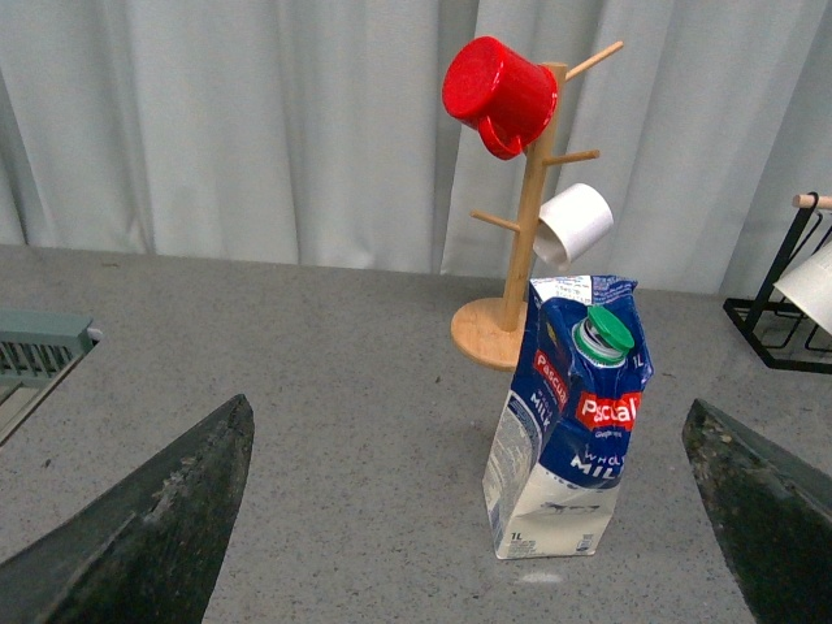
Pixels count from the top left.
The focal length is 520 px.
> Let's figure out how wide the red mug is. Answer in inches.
Around 3.6 inches.
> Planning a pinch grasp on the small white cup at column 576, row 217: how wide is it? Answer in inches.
Around 2.4 inches.
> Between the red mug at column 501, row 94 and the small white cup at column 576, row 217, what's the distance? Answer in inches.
Around 6.6 inches.
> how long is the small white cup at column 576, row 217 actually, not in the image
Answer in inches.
Around 3.4 inches.
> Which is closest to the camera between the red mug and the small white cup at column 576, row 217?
The red mug.
